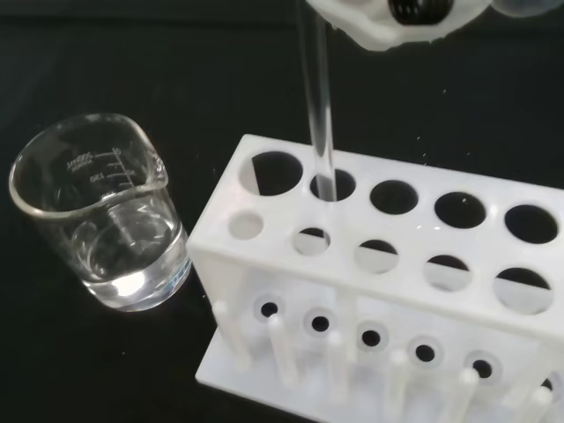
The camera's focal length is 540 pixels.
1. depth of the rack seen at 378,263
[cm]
around 31.5 centimeters
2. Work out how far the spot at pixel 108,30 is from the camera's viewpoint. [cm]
around 50.0 centimeters
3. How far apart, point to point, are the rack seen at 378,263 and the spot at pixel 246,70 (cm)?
around 21.6 centimeters
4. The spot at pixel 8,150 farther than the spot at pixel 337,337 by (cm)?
around 17.4 centimeters
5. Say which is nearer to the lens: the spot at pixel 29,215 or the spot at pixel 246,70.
the spot at pixel 29,215
